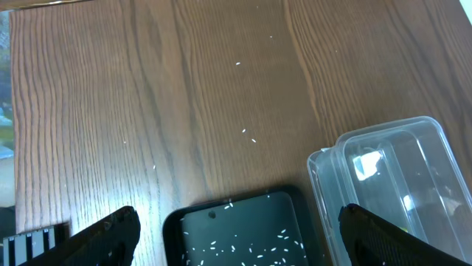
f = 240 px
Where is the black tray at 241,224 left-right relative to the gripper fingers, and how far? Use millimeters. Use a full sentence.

The off-center distance of the black tray at 241,224 from the gripper centerline is 5 millimetres right.

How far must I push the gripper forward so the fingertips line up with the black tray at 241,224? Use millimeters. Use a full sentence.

In the gripper's forward direction, the gap from the tips to the black tray at 241,224 measures 172 millimetres.

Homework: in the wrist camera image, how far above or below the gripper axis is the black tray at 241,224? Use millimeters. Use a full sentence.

Measured in the wrist cam image, the black tray at 241,224's vertical distance from the end effector's aim line is 186 millimetres down.

